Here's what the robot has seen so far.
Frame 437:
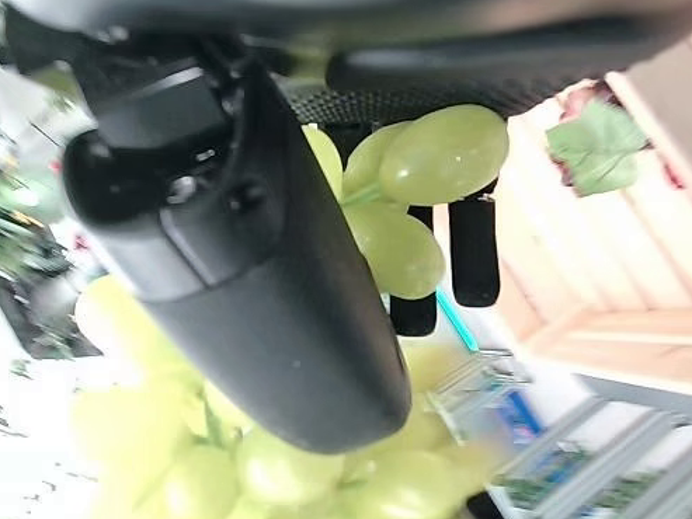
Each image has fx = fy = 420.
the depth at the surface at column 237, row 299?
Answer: 6.3 centimetres
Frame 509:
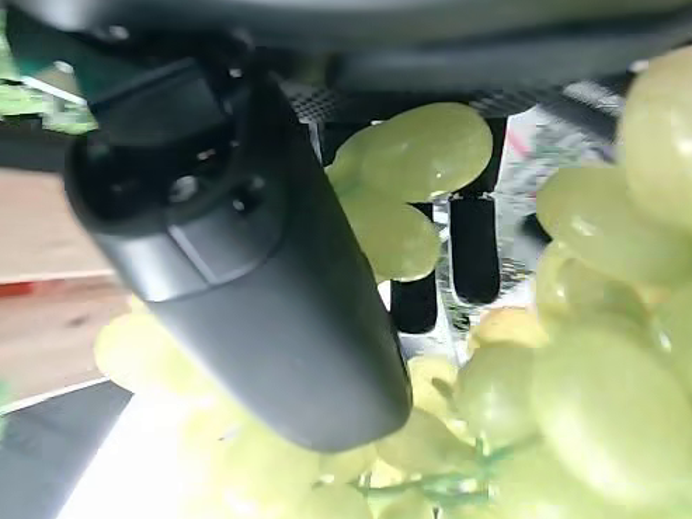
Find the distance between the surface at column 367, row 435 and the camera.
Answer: 9.1 centimetres
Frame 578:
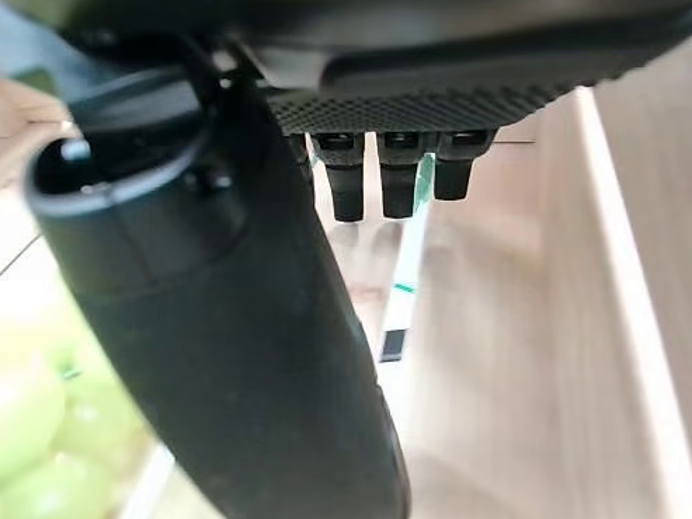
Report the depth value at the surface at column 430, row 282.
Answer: 20.8 centimetres
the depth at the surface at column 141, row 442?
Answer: 16.9 centimetres
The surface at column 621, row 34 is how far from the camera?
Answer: 5.0 centimetres
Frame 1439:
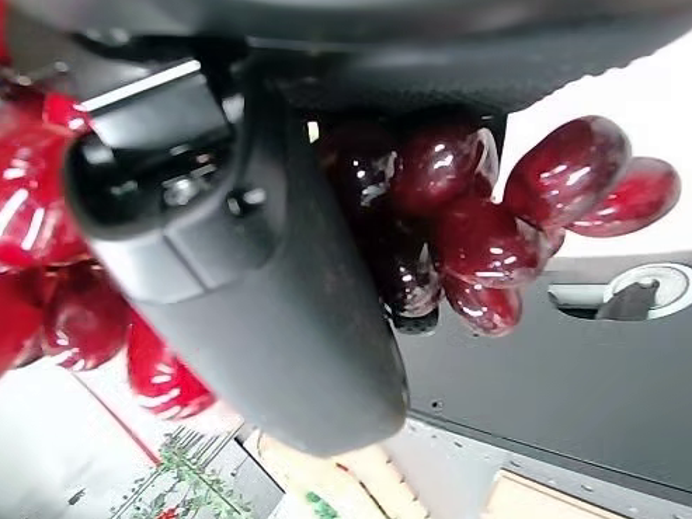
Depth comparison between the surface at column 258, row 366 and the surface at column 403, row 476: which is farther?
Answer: The surface at column 403, row 476
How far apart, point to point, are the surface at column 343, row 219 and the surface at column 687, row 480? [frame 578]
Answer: 13.0 centimetres
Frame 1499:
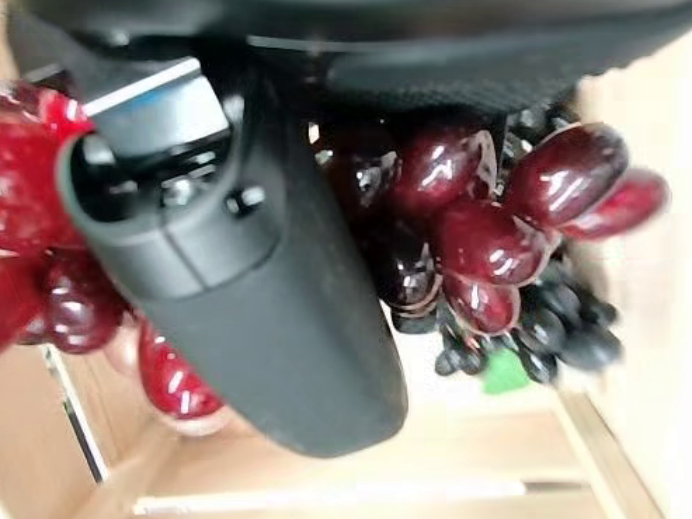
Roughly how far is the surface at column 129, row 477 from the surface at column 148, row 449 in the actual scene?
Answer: 2.0 centimetres
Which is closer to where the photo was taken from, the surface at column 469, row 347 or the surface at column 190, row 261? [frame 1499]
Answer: The surface at column 190, row 261
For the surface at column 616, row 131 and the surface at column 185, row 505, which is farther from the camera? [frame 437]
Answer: The surface at column 616, row 131
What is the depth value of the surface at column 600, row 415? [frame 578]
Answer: 14.5 centimetres
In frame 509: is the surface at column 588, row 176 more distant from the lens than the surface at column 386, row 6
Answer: Yes
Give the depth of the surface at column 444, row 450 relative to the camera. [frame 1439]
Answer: 67.1 centimetres
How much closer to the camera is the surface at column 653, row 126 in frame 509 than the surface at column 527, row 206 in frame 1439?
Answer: 2.2 centimetres
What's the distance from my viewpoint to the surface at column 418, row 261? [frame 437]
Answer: 11.1 centimetres
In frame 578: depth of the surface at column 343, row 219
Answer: 16.8 centimetres
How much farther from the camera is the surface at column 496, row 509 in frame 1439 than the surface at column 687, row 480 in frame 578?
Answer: 45.0 centimetres
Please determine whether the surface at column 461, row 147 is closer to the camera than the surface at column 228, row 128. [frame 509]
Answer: No
